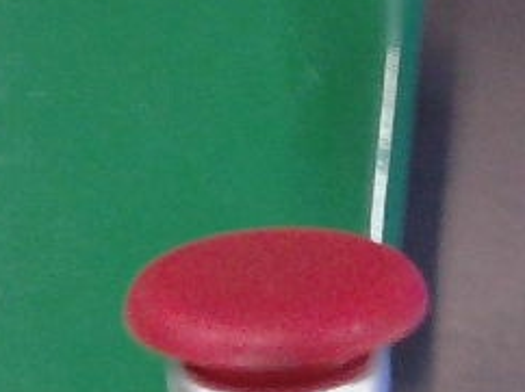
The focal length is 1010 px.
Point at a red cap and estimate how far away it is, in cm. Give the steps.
Pixel: (280, 308)
Opposite edges: (126, 310), (426, 310)
Span in pixels = 426 - 126 = 300 px
True span ≈ 4.0 cm
Distance from the camera = focal length × true span / span in pixels = 1010 × 4.0 / 300 = 13.5 cm
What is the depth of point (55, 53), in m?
0.228
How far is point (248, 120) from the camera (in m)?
0.240
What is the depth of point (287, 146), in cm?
24.3
